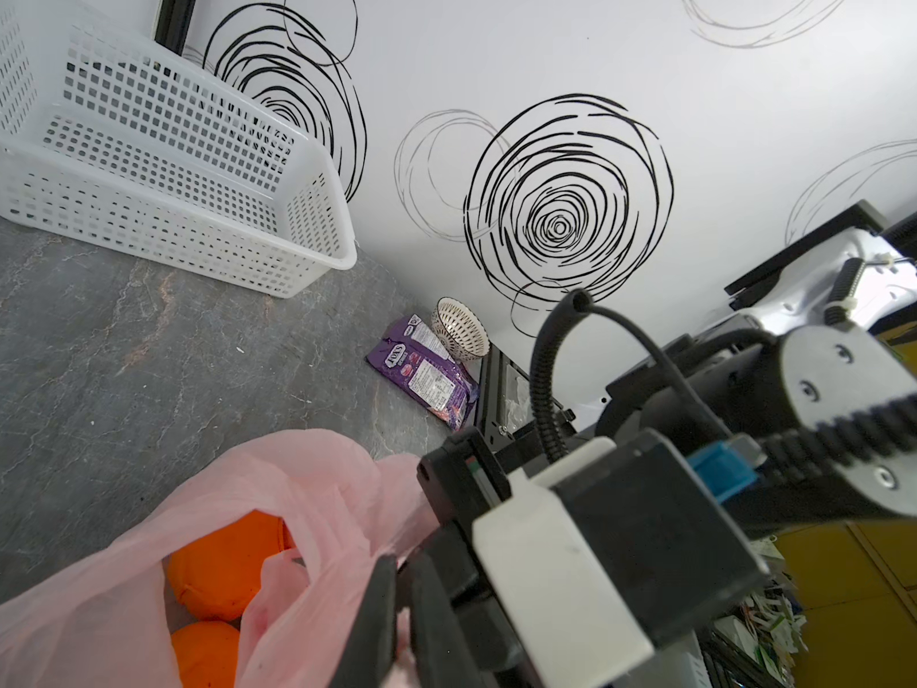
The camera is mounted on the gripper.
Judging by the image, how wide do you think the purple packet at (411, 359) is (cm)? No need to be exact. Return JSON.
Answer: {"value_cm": 9}
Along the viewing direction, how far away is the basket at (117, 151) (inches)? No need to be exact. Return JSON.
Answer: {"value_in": 18}
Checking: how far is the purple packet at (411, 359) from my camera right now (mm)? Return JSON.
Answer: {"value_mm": 549}
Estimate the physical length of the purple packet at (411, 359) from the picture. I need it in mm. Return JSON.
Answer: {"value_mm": 165}
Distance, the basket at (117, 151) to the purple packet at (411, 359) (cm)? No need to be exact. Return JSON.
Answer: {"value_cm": 43}
